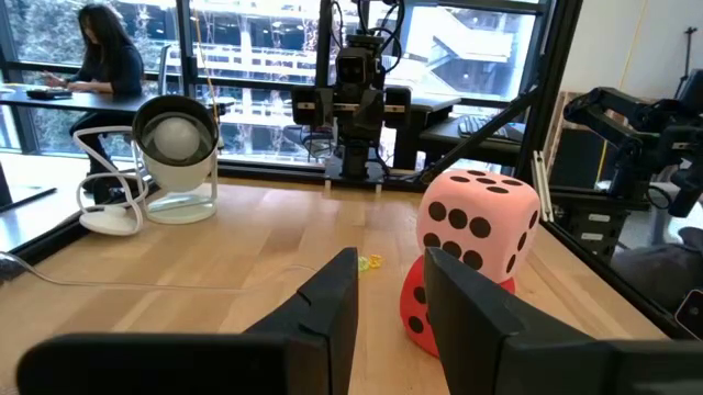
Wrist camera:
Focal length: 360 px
Tell me the distance from the viewpoint to the red die near x=413, y=303.
A) 32 cm B) 18 cm C) 6 cm D) 11 cm
=> A
Tell me the distance from the viewpoint to the pink die near x=479, y=206.
A) 28 cm B) 13 cm
=> A
Based on the wrist camera, what up or down move of the end effector aligns it with the red die near x=413, y=303?
A) down 14 cm B) up 14 cm
=> A
How big is the sideways gap from the hand to the red die near x=413, y=303, and which way?
A) right 4 cm B) left 4 cm
=> A
